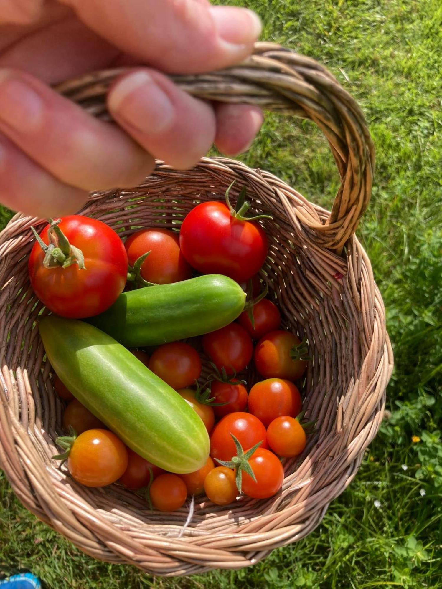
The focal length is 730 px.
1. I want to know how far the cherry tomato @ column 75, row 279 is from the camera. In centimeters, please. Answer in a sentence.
The cherry tomato @ column 75, row 279 has a depth from the camera of 41.1 centimeters.
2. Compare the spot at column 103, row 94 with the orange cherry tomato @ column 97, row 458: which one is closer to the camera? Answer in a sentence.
For the spot at column 103, row 94 versus the orange cherry tomato @ column 97, row 458, closer to the camera is the spot at column 103, row 94.
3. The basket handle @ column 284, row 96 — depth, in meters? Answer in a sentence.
The depth of the basket handle @ column 284, row 96 is 0.308 meters.
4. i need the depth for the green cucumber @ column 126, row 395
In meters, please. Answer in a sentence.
In camera coordinates, the green cucumber @ column 126, row 395 has a depth of 0.409 meters.
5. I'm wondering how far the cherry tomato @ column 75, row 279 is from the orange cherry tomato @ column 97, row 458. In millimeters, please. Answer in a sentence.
Measured point to point, the orange cherry tomato @ column 97, row 458 and the cherry tomato @ column 75, row 279 are 100 millimeters apart.
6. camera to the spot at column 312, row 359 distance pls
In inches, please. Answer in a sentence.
The depth of the spot at column 312, row 359 is 18.9 inches.
